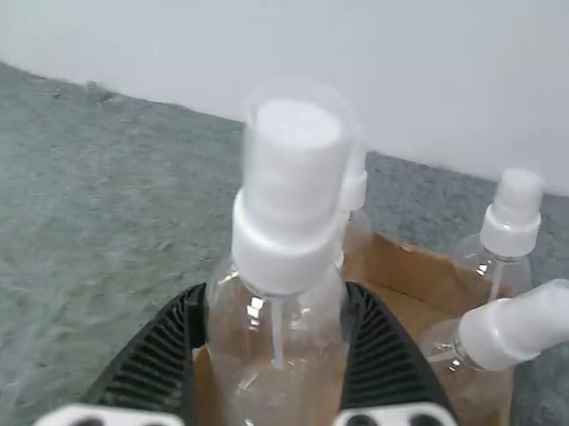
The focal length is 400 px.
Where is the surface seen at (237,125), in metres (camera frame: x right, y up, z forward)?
(-0.058, 0.093, 0.423)

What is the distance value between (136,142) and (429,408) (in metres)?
0.386

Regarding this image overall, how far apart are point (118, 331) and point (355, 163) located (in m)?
0.196

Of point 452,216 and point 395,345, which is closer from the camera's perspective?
point 395,345

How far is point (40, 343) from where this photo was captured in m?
0.264

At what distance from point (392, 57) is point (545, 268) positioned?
0.726 feet

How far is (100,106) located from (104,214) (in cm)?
16.9

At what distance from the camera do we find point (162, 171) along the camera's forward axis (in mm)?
372

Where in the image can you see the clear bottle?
(271, 356)

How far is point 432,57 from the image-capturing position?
0.356 m

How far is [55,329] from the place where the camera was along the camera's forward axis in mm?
270

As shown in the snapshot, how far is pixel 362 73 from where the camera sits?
380 mm

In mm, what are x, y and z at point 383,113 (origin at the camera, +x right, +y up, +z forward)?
(90, 100, 399)

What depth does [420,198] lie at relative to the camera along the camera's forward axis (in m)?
0.367

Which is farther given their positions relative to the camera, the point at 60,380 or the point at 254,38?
the point at 254,38

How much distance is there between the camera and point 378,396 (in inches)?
3.27

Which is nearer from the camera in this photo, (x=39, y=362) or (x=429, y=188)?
(x=39, y=362)

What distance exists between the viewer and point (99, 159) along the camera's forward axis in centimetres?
38.1
